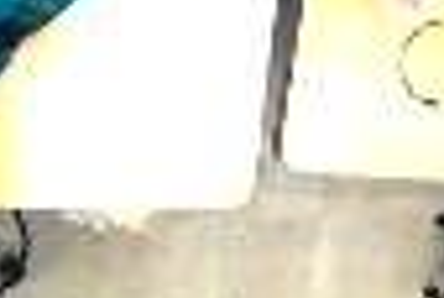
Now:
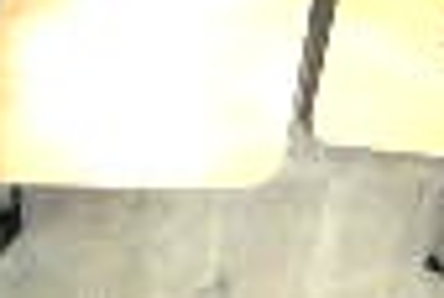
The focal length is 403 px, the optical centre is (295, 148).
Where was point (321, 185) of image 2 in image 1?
[313, 223]
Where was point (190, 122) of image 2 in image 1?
[172, 155]
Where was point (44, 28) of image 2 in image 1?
[50, 82]
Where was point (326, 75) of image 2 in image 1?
[289, 112]
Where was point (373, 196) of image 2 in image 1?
[365, 231]
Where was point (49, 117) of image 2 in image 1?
[56, 153]
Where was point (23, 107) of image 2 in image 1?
[35, 145]
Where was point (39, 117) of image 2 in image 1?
[48, 153]
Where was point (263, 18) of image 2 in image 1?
[229, 66]
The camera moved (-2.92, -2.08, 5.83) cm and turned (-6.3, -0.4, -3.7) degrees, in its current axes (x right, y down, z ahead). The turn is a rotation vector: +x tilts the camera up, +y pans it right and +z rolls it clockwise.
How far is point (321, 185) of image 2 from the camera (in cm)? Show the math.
Match in image 1: (313, 223)
Lens distortion: small
Without the rotation = (313, 223) rotated by (6.3, 0.4, 3.7) degrees = (312, 179)
Parallax in x = 312 - 321 = -9 px, too small to triangulate
Depth by eye: about 149.1 cm
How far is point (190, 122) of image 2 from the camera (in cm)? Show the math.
Match in image 1: (172, 155)
Lens distortion: small
Without the rotation = (172, 155) rotated by (6.3, 0.4, 3.7) degrees = (176, 103)
Parallax in y = 103 - 122 = -19 px
Pixels from centre = 103 - 148 = -45 px
Depth = (focal length * move down - pixels from centre * move ahead) / parallax = (403 * (-2.08) - (-45) * 5.83) / (-19) = (-838.24 - (-262.35)) / (-19) = -575.89 / (-19) = 30.3 cm
